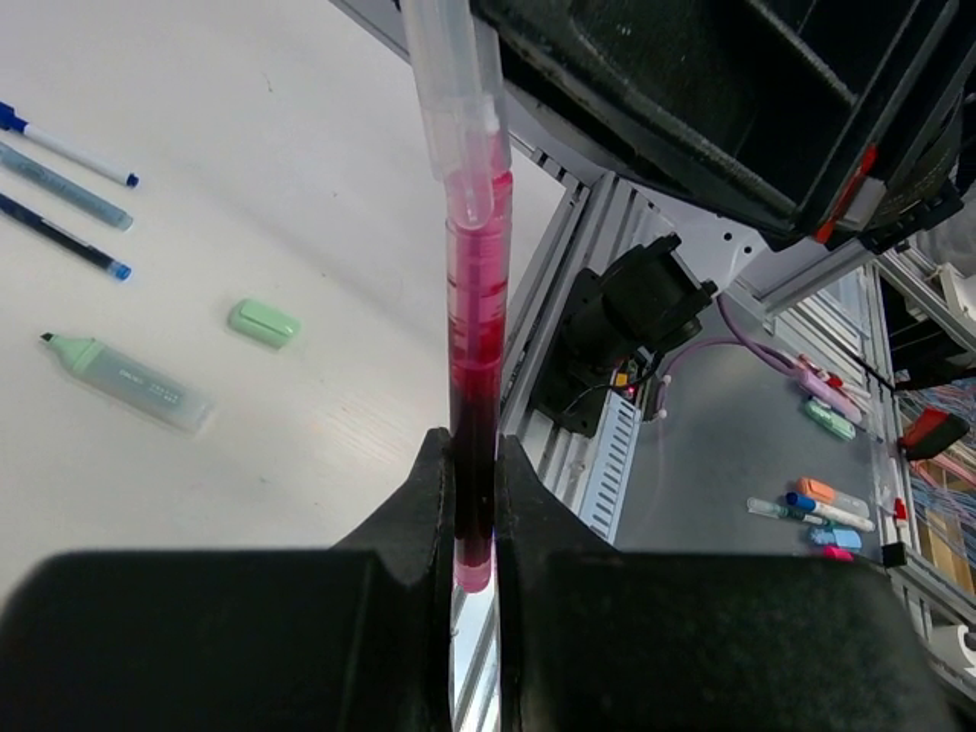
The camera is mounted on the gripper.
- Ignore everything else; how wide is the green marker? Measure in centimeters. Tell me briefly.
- About 2.4 centimetres across.
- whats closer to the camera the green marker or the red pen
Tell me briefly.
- The red pen.
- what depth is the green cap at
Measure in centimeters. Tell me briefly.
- Estimated at 41.6 centimetres.
